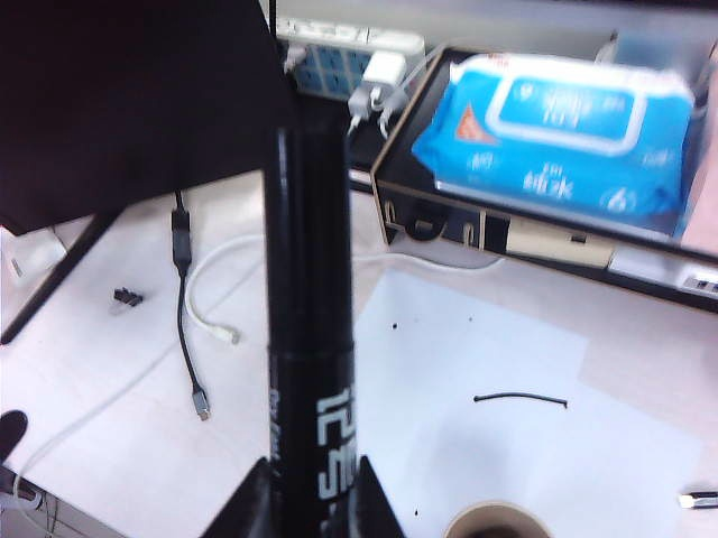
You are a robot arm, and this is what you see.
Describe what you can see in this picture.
A black cylindrical object with white lettering is held upright in front of the camera over a pale desk with white paper, cables, a power strip, and a blue and white packet resting on a dark raised shelf.

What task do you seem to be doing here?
I seem to be holding a black cylindrical object with white lettering upright above a cluttered desk, perhaps to move it or put it down.

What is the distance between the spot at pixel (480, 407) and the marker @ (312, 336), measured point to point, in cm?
Roughly 40.7 centimeters

